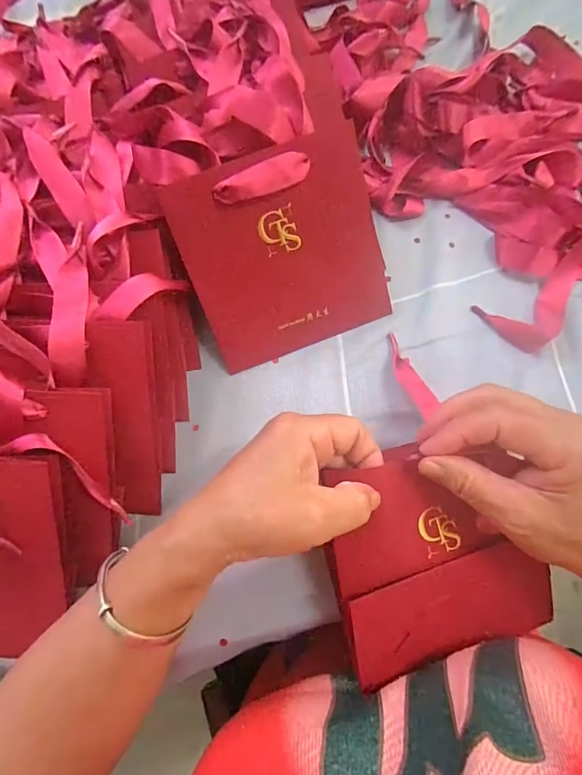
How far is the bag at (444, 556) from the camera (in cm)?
25.3
